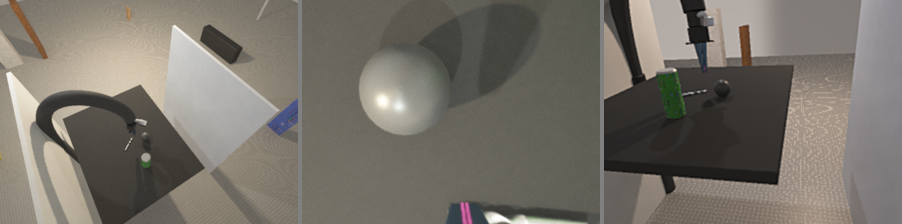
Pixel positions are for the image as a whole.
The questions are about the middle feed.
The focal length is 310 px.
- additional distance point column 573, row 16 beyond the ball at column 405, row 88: 5.9 cm.
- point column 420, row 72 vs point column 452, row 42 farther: Point column 452, row 42.
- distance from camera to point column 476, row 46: 22.4 cm.
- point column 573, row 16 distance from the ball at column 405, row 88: 13.7 cm.
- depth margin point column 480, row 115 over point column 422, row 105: 5.5 cm.
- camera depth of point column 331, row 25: 21.8 cm.
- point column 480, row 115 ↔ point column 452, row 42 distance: 5.6 cm.
